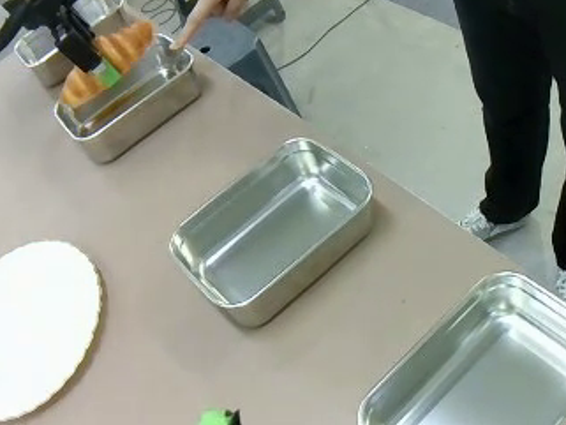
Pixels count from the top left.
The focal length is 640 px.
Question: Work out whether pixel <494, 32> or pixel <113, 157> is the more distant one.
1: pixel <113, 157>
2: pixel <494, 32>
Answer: 2: pixel <494, 32>

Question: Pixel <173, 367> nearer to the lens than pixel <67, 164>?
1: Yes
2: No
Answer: 1: Yes

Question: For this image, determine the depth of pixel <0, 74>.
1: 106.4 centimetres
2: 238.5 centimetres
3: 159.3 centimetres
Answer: 1: 106.4 centimetres

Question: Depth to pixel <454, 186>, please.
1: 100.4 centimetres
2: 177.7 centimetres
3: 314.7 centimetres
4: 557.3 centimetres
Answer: 2: 177.7 centimetres

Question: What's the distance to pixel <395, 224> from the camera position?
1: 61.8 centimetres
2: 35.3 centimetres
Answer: 1: 61.8 centimetres

